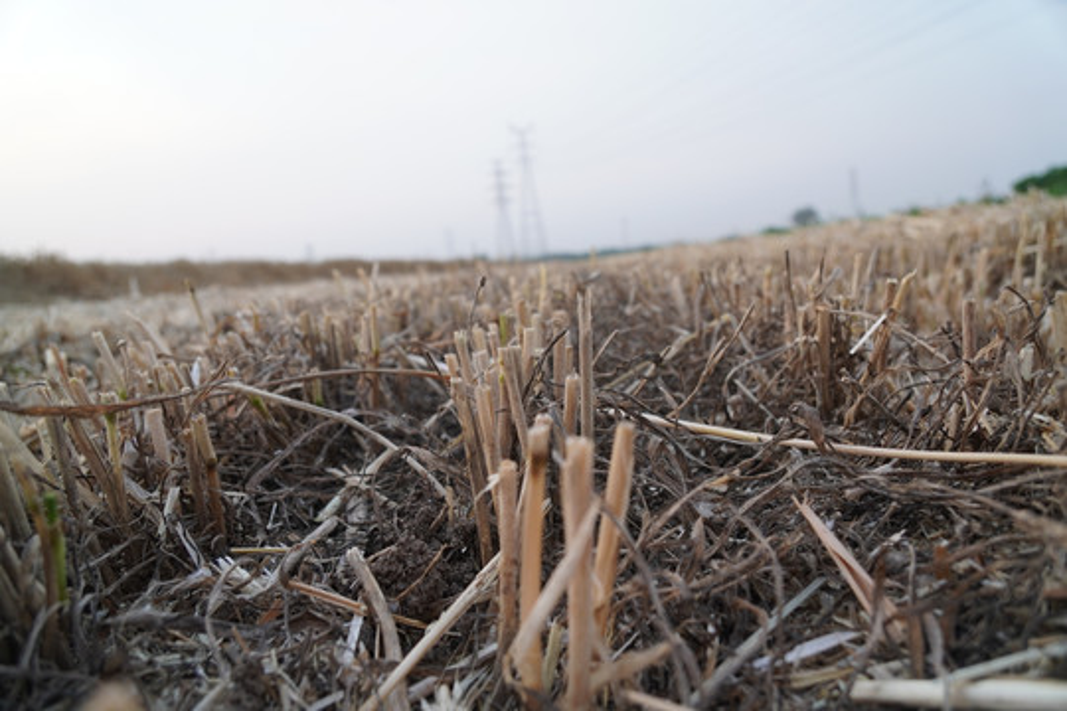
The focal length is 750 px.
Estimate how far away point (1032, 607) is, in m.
0.315
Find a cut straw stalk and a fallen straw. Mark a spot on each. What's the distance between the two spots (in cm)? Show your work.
Cut straw stalk: pixel (532, 546), depth ≈ 31.1 cm
Fallen straw: pixel (340, 419), depth ≈ 49.6 cm
Offset across the image ≈ 13.3 cm
Depth offset = 49.6 − 31.1 = 18.5 cm
Total distance = √(offset across the image² + depth offset²) = √(13.3² + 18.5²) = 22.8 cm
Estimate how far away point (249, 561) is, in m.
0.455
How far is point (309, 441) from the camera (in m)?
0.595
